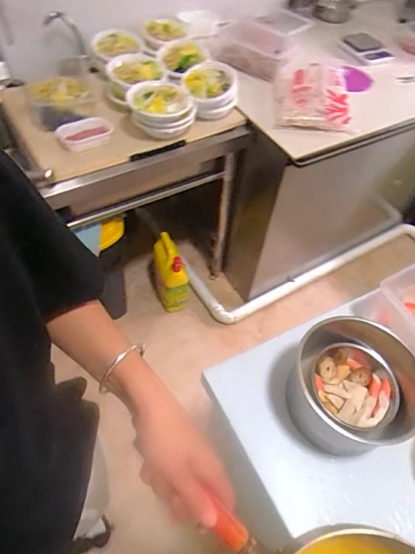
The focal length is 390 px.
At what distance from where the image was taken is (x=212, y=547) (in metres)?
1.186

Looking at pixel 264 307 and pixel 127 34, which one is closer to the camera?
pixel 127 34

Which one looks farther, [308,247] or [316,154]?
[308,247]

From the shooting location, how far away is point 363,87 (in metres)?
1.314

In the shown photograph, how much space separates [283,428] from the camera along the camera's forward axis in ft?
2.219

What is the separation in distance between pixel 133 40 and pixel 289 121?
0.570 m

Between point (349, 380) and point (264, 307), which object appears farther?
point (264, 307)

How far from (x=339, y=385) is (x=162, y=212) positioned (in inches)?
49.19

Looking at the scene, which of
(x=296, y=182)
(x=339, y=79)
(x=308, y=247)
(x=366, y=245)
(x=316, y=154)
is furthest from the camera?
(x=366, y=245)

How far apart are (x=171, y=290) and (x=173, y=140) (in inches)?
25.06

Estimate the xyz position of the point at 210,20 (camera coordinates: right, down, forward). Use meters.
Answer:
(0.010, -0.918, 1.412)

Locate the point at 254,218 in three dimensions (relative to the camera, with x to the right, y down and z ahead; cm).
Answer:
(17.3, -21.5, 145.8)

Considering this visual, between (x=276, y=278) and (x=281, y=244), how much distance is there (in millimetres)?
149

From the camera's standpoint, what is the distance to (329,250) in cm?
171.9

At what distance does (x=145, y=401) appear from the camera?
35.7cm

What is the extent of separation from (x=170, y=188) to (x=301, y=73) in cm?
52.8

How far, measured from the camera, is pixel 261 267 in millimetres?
1673

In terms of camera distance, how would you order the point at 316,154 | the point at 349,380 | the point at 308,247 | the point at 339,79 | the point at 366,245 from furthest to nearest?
the point at 366,245
the point at 308,247
the point at 339,79
the point at 316,154
the point at 349,380

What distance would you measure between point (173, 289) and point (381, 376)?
0.984m

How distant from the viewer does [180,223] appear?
69.16 inches

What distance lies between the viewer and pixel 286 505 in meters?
0.601

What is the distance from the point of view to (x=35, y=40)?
119.1 cm

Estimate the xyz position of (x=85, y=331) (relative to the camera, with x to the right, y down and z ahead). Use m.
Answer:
(-0.123, 0.055, 0.397)
